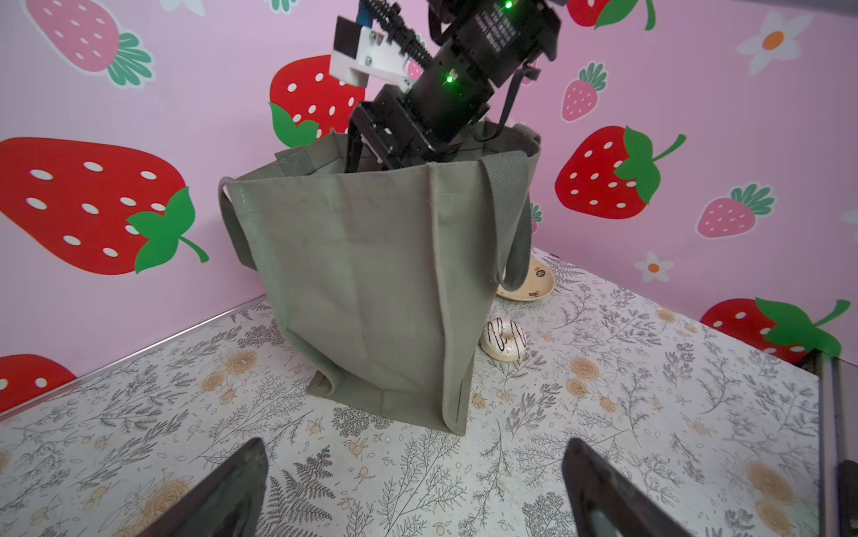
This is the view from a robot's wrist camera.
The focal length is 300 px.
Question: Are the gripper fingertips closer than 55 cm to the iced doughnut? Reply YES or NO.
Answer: YES.

